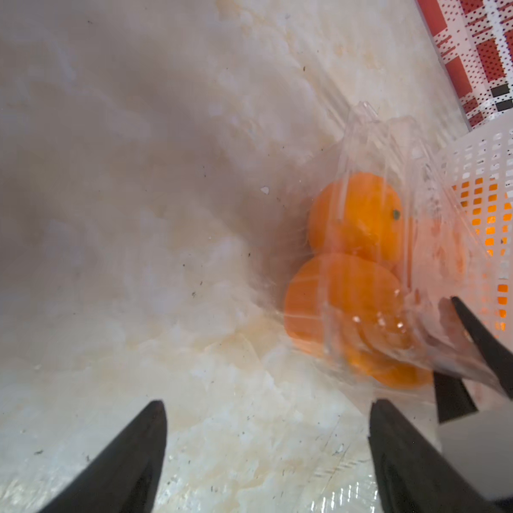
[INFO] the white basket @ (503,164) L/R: Right
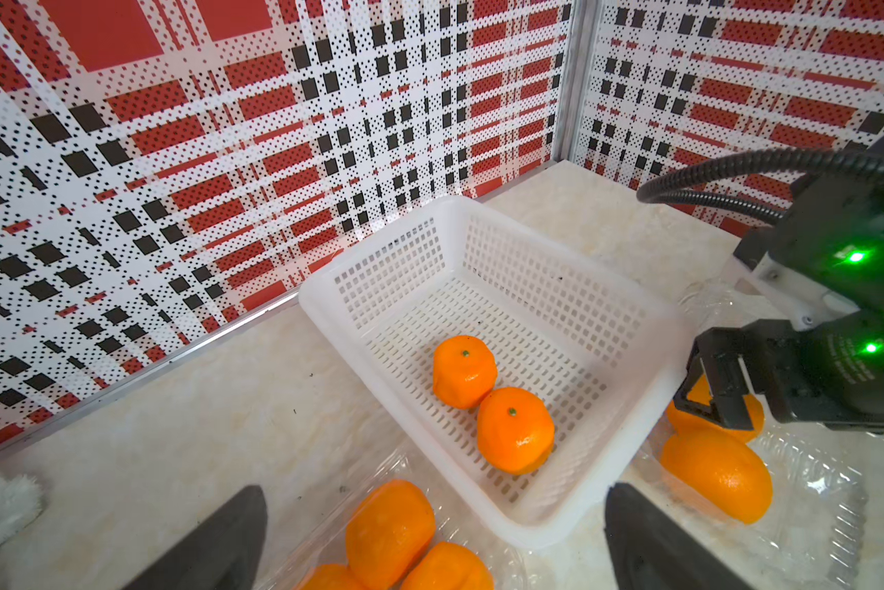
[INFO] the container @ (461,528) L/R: Right
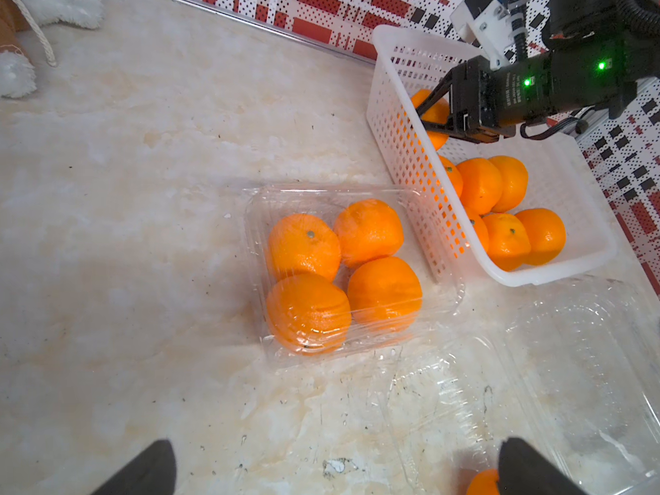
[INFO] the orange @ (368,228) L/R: Right
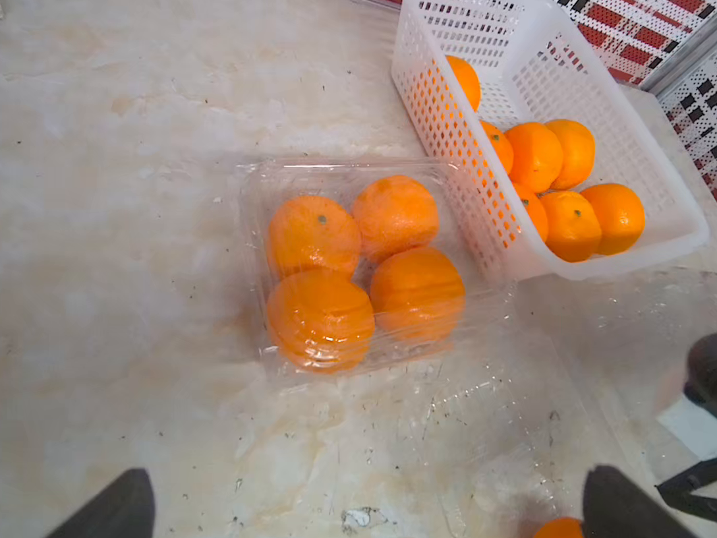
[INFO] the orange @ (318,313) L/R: Left
